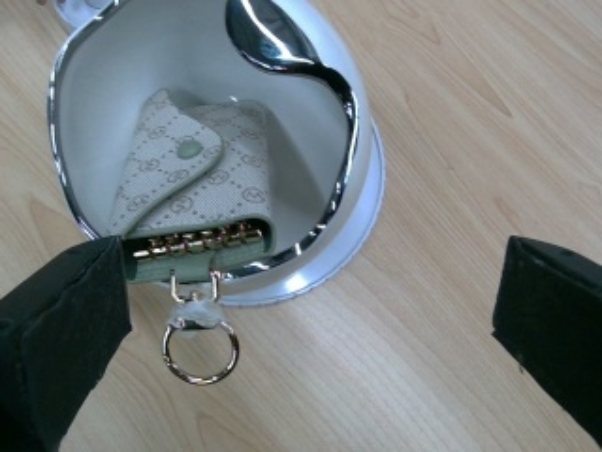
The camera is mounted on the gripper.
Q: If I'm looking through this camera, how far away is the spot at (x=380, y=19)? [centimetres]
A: about 29.7 cm
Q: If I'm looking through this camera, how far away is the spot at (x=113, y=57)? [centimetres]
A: about 18.3 cm
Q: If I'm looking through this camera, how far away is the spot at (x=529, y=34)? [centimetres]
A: about 31.4 cm
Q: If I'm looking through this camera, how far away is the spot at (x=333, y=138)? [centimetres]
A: about 16.4 cm
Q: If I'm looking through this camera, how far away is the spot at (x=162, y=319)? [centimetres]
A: about 22.2 cm
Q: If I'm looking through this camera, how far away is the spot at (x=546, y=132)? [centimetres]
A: about 29.3 cm
